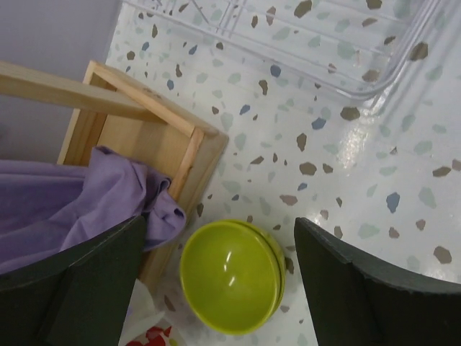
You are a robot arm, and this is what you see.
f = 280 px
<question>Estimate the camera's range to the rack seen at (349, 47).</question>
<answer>The depth is 29 centimetres.</answer>
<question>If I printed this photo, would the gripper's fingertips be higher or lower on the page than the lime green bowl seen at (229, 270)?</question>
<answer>The gripper's fingertips are higher in the photo.</answer>
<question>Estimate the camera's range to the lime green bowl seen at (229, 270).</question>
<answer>The depth is 32 centimetres.</answer>
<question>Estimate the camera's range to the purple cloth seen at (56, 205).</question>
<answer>The depth is 37 centimetres.</answer>
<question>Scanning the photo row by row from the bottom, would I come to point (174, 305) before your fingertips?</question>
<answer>Yes.</answer>
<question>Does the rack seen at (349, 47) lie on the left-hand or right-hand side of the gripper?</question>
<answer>It's right for the rack seen at (349, 47).</answer>
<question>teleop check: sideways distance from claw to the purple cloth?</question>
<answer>About 23 centimetres to the left.</answer>
